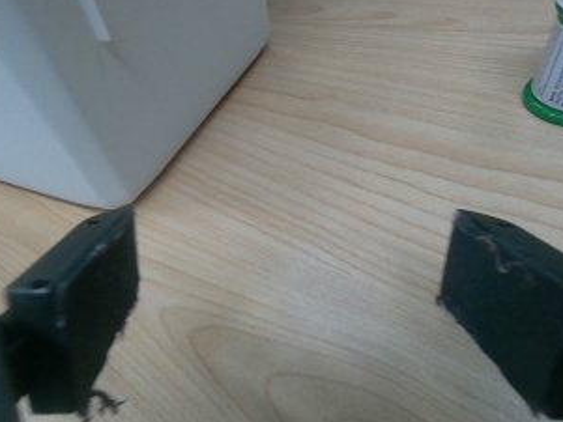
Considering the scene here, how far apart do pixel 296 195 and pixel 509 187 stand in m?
0.078

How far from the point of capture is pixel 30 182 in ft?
0.577

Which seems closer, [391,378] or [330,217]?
[391,378]

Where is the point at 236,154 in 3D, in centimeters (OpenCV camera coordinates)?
(-2.1, -2.7, 18.9)

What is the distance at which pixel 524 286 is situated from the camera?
74 mm

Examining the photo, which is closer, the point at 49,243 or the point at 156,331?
the point at 156,331

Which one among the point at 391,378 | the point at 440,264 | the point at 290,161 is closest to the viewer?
the point at 391,378

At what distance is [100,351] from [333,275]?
84 mm

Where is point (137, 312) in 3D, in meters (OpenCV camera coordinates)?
(-0.051, 0.036, 0.139)

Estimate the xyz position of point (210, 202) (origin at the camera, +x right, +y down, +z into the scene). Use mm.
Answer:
(-30, -4, 171)

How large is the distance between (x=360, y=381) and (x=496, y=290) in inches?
2.04

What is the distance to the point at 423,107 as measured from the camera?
0.193 m

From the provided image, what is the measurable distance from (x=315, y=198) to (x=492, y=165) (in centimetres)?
6.9

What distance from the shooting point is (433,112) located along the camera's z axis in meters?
0.189

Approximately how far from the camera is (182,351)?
0.128m

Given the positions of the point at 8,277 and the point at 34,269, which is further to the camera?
the point at 8,277

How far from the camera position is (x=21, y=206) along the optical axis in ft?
0.607

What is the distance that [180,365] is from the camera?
125 mm

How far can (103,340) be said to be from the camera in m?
0.077

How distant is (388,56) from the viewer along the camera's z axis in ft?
0.740

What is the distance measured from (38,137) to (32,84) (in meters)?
0.025

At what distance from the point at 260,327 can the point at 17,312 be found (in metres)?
0.081

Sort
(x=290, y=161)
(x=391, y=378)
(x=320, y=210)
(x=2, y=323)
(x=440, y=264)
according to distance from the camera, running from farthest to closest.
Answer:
(x=290, y=161)
(x=320, y=210)
(x=440, y=264)
(x=391, y=378)
(x=2, y=323)
